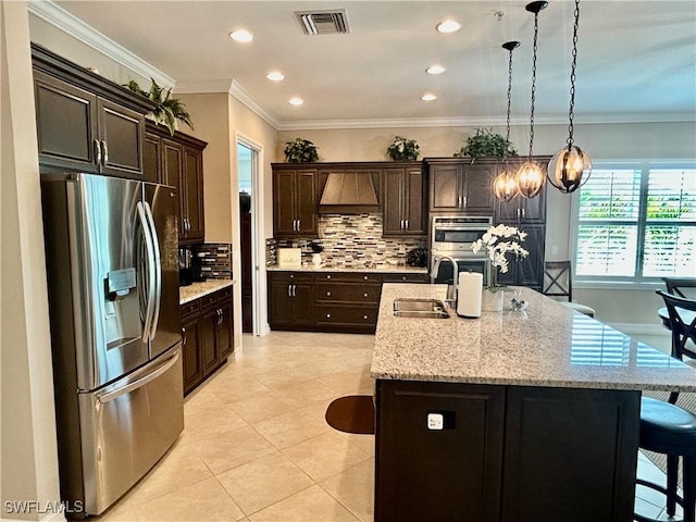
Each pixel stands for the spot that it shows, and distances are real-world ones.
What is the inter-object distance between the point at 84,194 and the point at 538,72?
3850 millimetres

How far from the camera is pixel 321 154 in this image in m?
5.89

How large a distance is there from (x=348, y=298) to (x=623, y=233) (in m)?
3.79

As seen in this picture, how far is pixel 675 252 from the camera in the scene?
17.8 ft

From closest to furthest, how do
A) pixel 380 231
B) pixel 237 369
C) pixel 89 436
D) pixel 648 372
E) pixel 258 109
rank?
pixel 648 372
pixel 89 436
pixel 237 369
pixel 258 109
pixel 380 231

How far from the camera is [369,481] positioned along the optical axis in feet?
7.82

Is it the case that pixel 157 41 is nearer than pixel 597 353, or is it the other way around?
pixel 597 353

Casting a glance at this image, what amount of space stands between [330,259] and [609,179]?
3940 mm

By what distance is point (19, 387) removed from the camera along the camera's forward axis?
1.84 metres

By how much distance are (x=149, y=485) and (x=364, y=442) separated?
134 centimetres

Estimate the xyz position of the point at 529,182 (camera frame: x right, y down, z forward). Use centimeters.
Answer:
(137, -60, 309)

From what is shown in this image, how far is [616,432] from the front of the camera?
1.67m

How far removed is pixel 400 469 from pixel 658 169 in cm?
567

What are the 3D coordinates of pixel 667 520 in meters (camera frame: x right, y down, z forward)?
(1.56, 1.27, 2.00)

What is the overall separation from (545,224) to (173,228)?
4421mm

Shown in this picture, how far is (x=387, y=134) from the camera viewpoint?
5762 millimetres

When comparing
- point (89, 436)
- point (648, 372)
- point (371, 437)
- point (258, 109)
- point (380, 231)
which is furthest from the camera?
point (380, 231)

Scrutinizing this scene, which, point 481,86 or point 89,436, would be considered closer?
point 89,436

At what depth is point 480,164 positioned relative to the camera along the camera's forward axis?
204 inches

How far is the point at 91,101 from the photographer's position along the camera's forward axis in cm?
225

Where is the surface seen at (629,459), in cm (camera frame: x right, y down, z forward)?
(115, 81, 167)

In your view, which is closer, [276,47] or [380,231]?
[276,47]

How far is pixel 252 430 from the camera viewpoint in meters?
2.99
